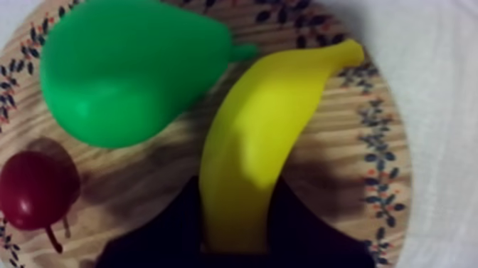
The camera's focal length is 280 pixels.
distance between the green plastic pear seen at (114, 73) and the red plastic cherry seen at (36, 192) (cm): 8.2
